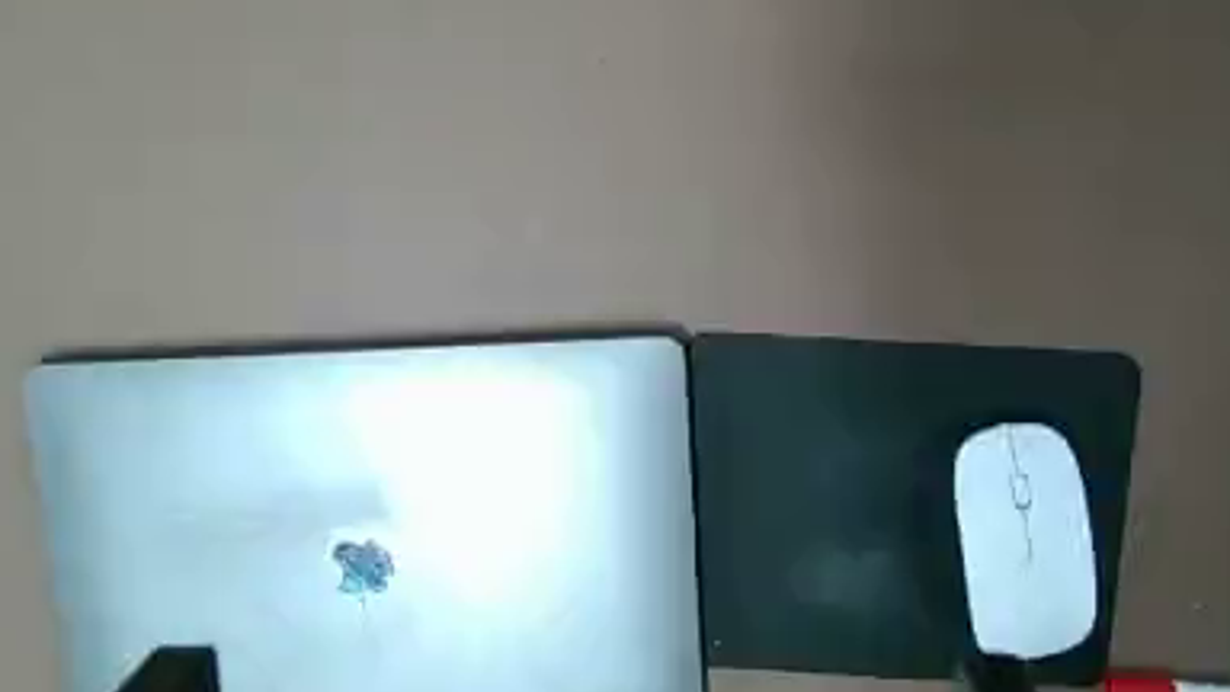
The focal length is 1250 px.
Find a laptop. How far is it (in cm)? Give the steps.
Pixel: (424, 546)
Edges: (56, 578), (693, 551)
Span in pixels = √((693 − 56)² + (578 − 551)²) = 638 px
True span ≈ 30.1 cm
Depth = focal length × true span / span in pixels = 1250 × 30.1 / 638 = 59.0 cm
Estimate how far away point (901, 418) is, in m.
0.568
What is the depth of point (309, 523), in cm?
57.4
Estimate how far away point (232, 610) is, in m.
0.583
